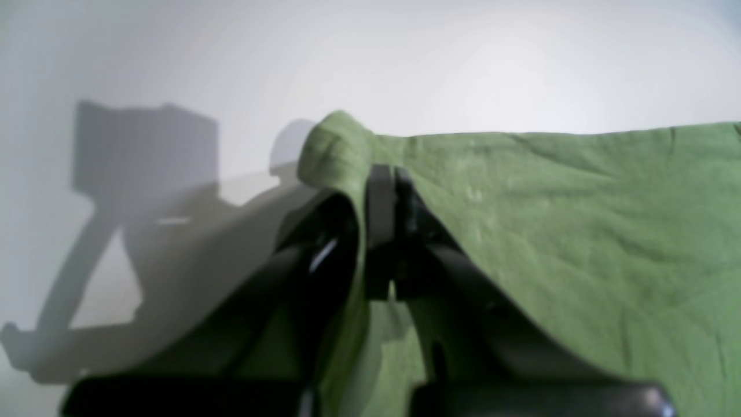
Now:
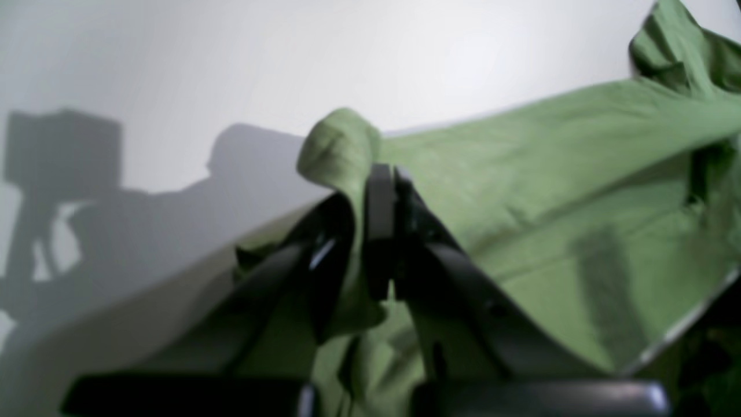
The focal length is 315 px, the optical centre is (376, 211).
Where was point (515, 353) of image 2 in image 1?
on the gripper
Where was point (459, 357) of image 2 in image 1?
on the gripper
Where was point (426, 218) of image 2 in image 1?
on the gripper
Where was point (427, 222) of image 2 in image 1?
on the gripper
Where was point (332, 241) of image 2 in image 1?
on the gripper
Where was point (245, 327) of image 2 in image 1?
on the gripper
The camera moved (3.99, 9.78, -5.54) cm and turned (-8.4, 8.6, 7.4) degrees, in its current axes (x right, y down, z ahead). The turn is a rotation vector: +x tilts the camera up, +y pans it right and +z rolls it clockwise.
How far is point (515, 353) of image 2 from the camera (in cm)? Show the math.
In image 1: it moves with the camera, so can't triangulate
Estimated depth ≈ 5.3 cm
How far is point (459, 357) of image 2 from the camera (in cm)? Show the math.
In image 1: it moves with the camera, so can't triangulate
Estimated depth ≈ 6.5 cm
